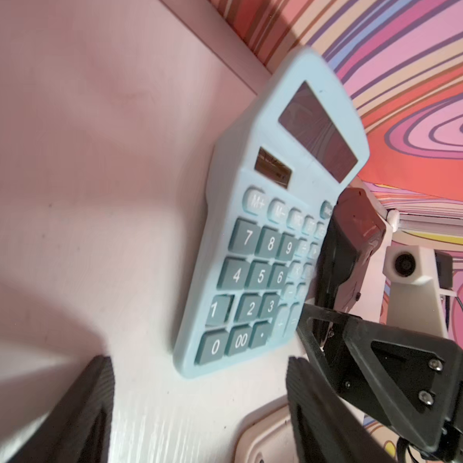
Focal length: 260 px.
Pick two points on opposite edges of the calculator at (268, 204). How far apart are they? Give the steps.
Real size ≈ 13.8 cm
Edges: (196, 376), (327, 65)
Apparent size = √((327 - 196)² + (376 - 65)²) = 337 px
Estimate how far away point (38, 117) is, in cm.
7.6
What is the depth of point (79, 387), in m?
0.08
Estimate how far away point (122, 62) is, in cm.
9.3
